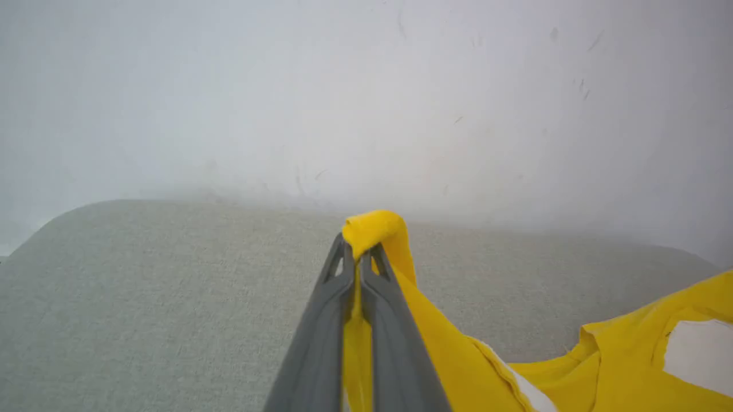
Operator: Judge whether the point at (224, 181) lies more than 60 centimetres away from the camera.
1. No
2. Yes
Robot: 1
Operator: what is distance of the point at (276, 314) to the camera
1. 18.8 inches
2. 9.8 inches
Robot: 2
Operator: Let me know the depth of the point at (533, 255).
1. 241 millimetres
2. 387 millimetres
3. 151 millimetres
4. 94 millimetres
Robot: 2
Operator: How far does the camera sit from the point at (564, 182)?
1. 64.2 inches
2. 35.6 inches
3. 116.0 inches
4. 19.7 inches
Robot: 4
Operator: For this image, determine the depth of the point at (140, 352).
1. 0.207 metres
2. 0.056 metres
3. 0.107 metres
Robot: 1
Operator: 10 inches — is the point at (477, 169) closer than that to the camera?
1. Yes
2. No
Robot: 2
